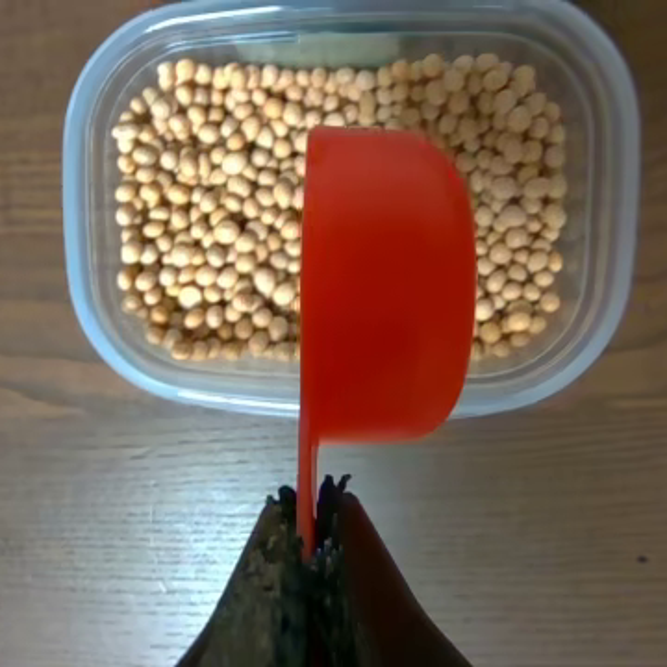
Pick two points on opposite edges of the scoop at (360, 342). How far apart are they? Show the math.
Physical span ~ 2.6 cm
Endpoints: (301, 341), (470, 344)
Span in the image = sqrt((470 - 301)**2 + (344 - 341)**2) = 169 px
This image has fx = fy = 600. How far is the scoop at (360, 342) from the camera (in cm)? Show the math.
Distance from the camera = focal length * physical span / span in the image = 600 * 2.6 / 169 = 9.2 cm
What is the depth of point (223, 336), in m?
0.197
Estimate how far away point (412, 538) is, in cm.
25.1
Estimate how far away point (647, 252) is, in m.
0.227
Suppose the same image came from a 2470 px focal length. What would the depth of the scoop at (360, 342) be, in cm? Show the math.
Distance from the camera = focal length * physical span / span in the image = 2470 * 2.6 / 169 = 38.0 cm
